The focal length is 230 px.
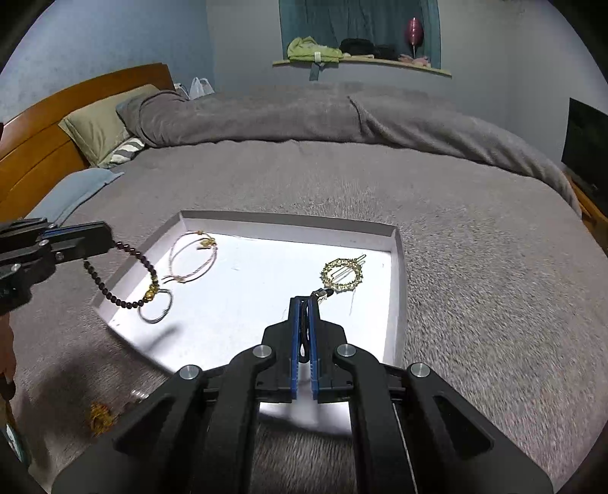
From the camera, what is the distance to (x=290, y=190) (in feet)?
1.244

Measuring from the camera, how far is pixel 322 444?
4.38 inches

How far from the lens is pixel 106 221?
39.0 cm

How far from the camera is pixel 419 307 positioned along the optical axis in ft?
0.616

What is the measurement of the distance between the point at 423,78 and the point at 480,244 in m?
2.091

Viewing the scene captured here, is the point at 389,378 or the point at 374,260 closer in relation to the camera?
the point at 389,378

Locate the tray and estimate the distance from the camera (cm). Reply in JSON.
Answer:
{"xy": [289, 219], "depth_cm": 25.9}

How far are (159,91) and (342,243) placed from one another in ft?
4.435

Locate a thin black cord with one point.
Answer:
(304, 323)

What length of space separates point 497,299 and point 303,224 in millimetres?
231

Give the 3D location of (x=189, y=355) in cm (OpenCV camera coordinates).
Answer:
(-9.7, 9.3, 17.2)

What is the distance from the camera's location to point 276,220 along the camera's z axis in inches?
10.43

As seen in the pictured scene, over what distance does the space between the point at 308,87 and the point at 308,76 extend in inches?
42.39

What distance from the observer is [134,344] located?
17.8 centimetres

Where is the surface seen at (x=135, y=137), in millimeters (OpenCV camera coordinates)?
(-787, -530, 809)

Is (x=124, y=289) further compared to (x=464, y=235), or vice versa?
(x=464, y=235)

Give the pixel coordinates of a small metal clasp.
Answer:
(323, 293)

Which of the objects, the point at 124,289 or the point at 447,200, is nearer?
the point at 124,289

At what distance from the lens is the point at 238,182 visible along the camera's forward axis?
1.408 feet

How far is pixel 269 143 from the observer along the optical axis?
0.613 meters

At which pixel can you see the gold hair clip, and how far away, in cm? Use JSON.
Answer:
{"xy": [342, 276], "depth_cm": 22.2}
